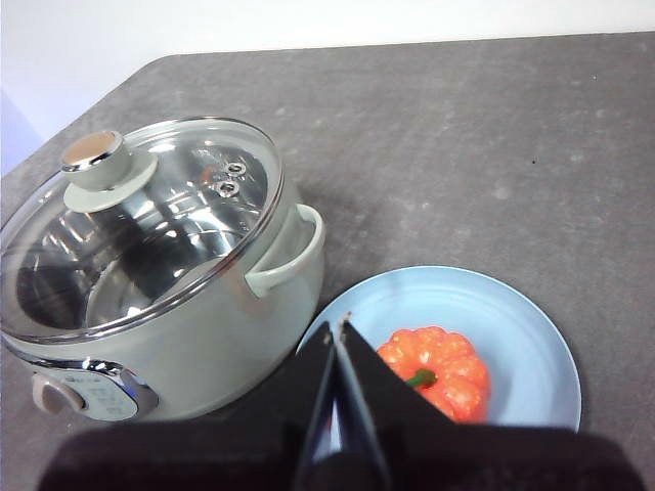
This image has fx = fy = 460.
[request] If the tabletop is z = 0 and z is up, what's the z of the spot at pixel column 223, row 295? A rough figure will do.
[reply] 12 cm
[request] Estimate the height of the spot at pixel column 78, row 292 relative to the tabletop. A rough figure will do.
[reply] 7 cm
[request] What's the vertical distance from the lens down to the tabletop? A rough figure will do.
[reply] 33 cm
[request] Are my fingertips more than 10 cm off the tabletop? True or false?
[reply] true
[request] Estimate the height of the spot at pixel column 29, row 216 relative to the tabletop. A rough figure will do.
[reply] 13 cm
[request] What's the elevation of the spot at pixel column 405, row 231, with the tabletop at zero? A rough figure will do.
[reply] 0 cm
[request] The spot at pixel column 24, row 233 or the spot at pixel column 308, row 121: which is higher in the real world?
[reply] the spot at pixel column 24, row 233
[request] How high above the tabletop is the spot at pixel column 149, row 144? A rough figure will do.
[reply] 13 cm
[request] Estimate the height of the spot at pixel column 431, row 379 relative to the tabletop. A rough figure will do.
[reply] 6 cm
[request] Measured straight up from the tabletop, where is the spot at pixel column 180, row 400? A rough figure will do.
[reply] 6 cm
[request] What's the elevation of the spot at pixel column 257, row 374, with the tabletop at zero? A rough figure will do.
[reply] 3 cm
